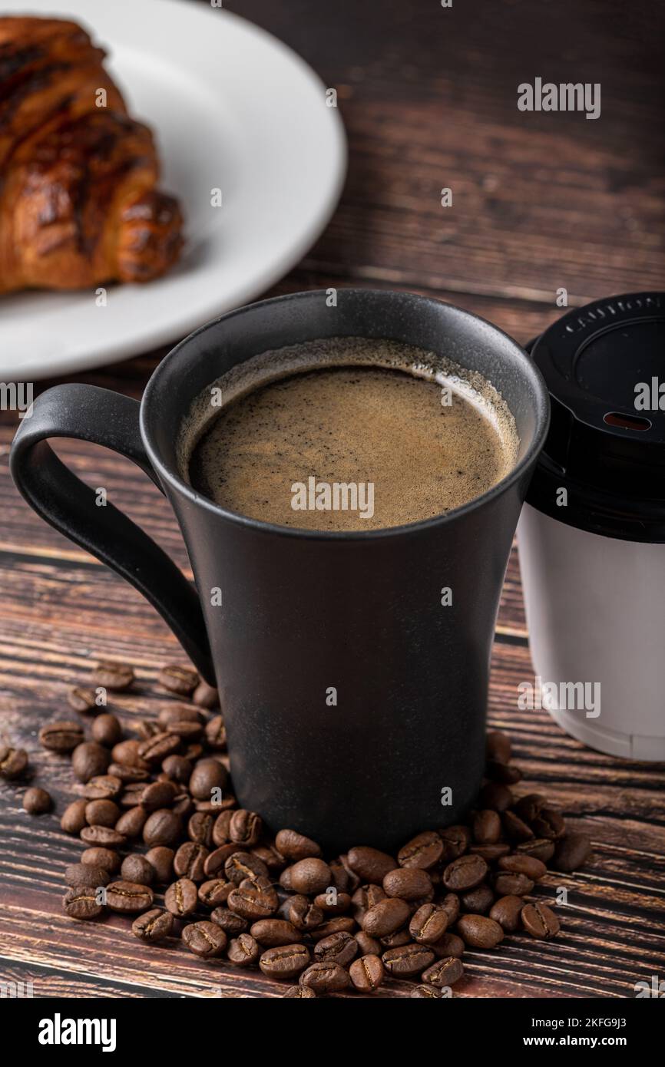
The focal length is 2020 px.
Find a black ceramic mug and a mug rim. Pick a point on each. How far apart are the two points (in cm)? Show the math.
Black ceramic mug: pixel (314, 584), depth ~ 41.9 cm
Mug rim: pixel (344, 536), depth ~ 40.6 cm
Gap across the image ~ 1.2 cm
Depth gap = 41.9 - 40.6 = 1.3 cm
Total distance = sqrt(gap across the image**2 + depth gap**2) = sqrt(1.2**2 + 1.3**2) = 1.8 cm
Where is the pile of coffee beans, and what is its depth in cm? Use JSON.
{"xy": [286, 872], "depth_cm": 47.6}
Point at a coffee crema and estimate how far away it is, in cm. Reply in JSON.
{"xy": [346, 437], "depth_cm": 46.1}
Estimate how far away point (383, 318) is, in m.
0.473
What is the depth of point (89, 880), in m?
0.477
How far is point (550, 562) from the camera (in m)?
0.490
